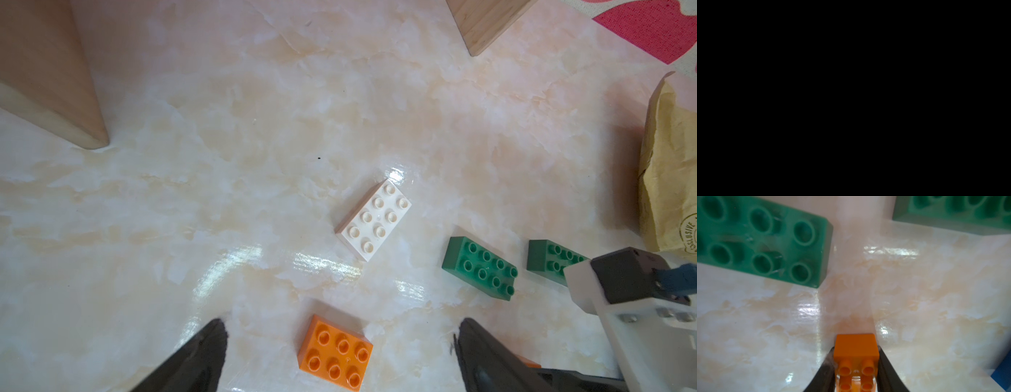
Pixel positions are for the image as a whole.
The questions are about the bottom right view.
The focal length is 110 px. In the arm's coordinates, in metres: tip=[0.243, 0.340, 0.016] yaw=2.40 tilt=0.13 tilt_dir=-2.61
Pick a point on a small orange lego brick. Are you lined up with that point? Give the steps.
Small orange lego brick: pixel (856, 345)
Spot straight below the gripper: (854, 354)
Error right in the image ≈ 0.001 m
Error up in the image ≈ 0.016 m
Image right, in the arm's axes = (cos(yaw), sin(yaw)) = (cos(2.40), sin(2.40)) = (-0.737, 0.675)
Image up, in the arm's axes = (-sin(yaw), cos(yaw)) = (-0.675, -0.737)
Move = error right × image right + error up × image up = 0.001 × (-0.737, 0.675) + 0.016 × (-0.675, -0.737) = (-0.012, -0.011) m
Goal = tip + move = (0.243, 0.340) + (-0.012, -0.011) = (0.231, 0.329) m
Distance to move = √((-0.012)² + (-0.011)²) = 0.016 m
Lined up (within 0.02 m)? 0.016 < 0.02, so yes
